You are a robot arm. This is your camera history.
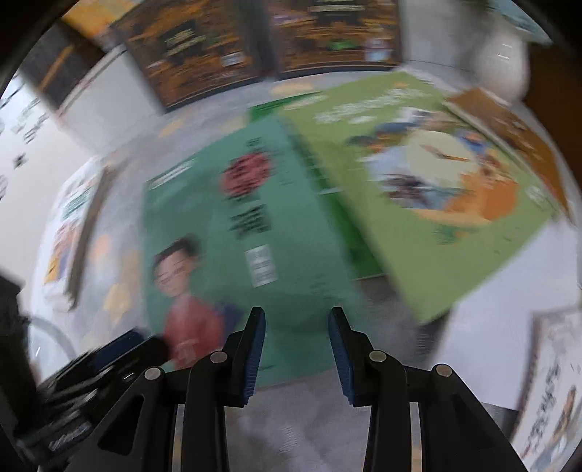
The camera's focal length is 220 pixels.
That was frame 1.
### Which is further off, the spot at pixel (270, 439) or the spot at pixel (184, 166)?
the spot at pixel (184, 166)

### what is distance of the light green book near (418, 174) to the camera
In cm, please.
13.1 cm

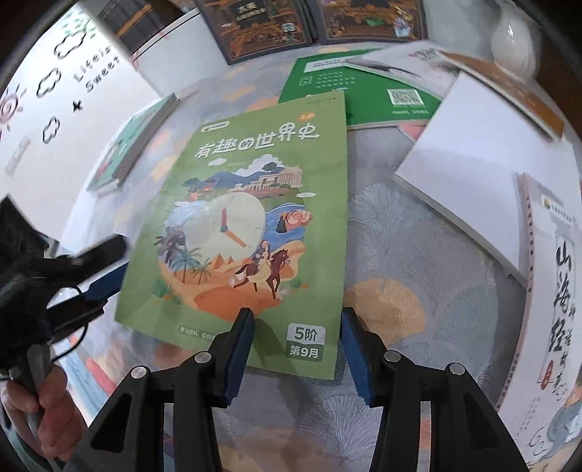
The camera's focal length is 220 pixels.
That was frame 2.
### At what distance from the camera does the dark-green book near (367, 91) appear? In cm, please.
16.3 cm

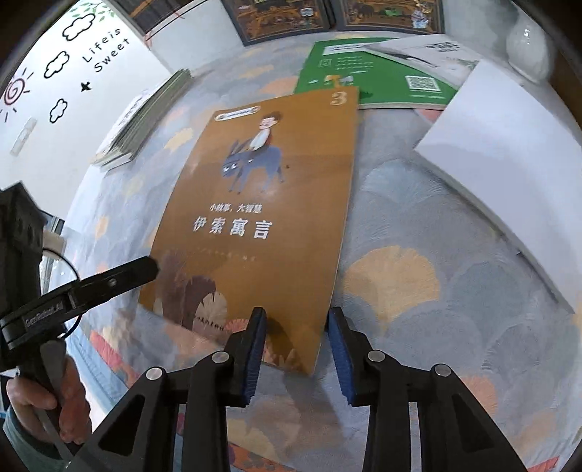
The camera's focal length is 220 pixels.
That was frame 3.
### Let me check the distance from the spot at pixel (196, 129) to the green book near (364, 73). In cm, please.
19.1 cm

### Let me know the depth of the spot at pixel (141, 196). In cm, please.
20.7 cm

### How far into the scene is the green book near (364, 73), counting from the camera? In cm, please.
15.8 cm

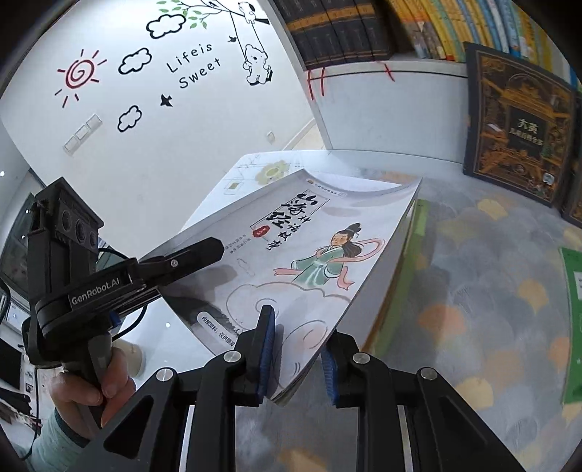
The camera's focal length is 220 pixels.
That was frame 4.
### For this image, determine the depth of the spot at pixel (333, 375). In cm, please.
7.1 cm

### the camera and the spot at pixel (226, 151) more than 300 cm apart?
no

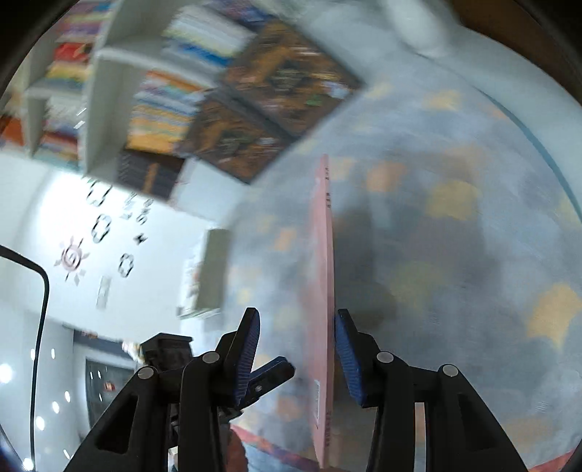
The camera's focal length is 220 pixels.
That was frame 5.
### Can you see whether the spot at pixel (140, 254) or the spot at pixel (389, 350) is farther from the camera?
the spot at pixel (140, 254)

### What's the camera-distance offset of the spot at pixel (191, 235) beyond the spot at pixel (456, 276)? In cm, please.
180.5 cm

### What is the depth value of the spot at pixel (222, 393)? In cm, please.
6.5 cm

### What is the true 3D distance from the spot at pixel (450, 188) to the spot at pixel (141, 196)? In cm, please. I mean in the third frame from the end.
28.5 cm

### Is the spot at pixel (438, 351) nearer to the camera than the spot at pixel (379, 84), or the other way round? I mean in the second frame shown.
the spot at pixel (438, 351)

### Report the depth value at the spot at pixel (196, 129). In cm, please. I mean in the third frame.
21.0 cm

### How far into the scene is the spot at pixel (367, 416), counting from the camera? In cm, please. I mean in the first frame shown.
11.4 cm

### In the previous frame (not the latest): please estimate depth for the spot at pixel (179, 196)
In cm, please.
128.3 cm

